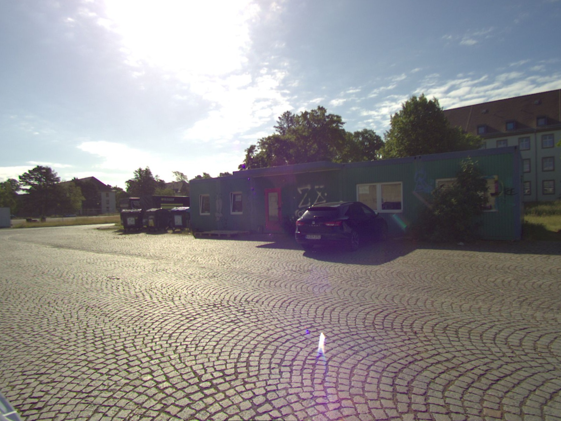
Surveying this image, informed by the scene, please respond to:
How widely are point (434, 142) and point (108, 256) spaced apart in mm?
32619

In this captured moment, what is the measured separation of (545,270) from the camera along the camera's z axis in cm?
716

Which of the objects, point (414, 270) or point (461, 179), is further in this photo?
point (461, 179)

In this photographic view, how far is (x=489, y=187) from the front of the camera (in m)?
12.0

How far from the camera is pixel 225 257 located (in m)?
10.5

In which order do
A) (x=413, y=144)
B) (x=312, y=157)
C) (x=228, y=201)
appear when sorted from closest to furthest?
(x=228, y=201) < (x=413, y=144) < (x=312, y=157)

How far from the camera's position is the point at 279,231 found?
16.9 metres

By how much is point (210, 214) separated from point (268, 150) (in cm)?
2285

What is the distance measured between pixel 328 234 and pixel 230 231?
9639 mm

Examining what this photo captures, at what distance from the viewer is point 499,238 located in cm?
1187

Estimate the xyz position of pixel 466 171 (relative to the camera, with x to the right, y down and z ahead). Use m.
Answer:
(6.08, -1.24, 11.87)

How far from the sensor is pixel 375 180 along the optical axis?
46.5 ft

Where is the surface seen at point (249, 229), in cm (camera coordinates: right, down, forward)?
(-163, 97, 1795)

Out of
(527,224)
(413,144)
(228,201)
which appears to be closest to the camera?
(527,224)

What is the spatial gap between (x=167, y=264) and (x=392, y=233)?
28.4 feet

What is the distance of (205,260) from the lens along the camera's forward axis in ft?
33.1

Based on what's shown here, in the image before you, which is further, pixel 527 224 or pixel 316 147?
pixel 316 147

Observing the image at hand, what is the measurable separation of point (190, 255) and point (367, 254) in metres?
5.49

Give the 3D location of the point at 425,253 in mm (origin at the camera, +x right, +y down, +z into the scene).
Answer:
(3885, 1130, 9698)

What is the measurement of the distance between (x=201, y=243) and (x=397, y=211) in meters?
7.89

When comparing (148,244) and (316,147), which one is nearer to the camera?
(148,244)

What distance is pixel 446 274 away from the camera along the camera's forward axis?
7.16 metres

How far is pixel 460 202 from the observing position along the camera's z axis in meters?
11.4
